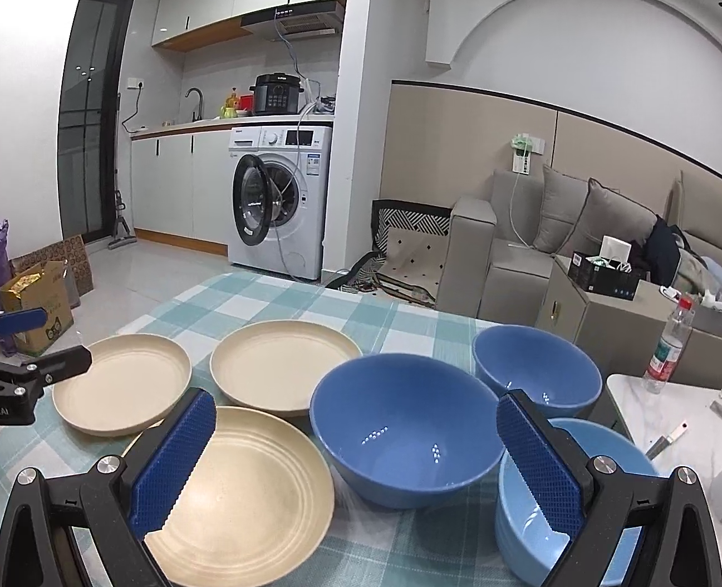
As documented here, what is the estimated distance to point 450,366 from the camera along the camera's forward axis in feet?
1.081

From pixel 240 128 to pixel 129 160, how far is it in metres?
1.297

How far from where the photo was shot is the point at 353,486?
233 mm

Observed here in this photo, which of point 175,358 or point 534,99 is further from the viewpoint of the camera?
point 534,99

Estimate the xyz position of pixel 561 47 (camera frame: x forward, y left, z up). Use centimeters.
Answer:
(140.7, -123.7, 151.4)

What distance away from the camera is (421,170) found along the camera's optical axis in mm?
1993

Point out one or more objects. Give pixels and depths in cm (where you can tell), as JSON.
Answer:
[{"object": "water bottle", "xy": [666, 352]}, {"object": "lighter bowl", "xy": [524, 519]}, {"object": "white side table", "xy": [674, 413]}, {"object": "big bowl", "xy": [404, 444], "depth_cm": 31.4}]

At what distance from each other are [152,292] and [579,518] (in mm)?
1915

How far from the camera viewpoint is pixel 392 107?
1.901m

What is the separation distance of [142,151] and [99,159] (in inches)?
14.63

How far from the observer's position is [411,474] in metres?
0.283

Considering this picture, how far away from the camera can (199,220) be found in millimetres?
2107

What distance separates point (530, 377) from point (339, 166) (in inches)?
57.33

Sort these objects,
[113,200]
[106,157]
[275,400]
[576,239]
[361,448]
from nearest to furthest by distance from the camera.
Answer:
[361,448] < [275,400] < [576,239] < [106,157] < [113,200]

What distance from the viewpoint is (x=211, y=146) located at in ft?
6.111

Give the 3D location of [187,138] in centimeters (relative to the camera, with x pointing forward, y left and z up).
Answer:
(189.9, 115.0, 104.0)

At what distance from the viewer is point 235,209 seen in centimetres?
180.2

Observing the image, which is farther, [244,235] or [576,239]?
[244,235]
